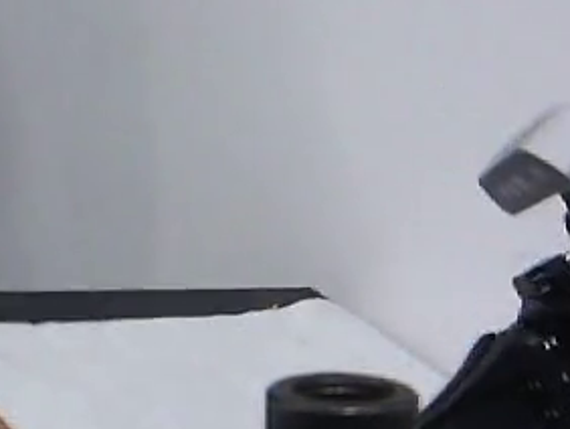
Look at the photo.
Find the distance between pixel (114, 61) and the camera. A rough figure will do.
119 cm

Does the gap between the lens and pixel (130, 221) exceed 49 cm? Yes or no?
yes

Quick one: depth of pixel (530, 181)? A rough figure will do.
38 cm

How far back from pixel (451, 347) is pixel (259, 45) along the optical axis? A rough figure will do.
14 cm

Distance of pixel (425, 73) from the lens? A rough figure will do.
89 cm

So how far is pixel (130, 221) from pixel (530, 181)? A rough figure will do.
84 cm

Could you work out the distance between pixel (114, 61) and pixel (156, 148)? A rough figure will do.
13 cm

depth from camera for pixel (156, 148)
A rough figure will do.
114 cm

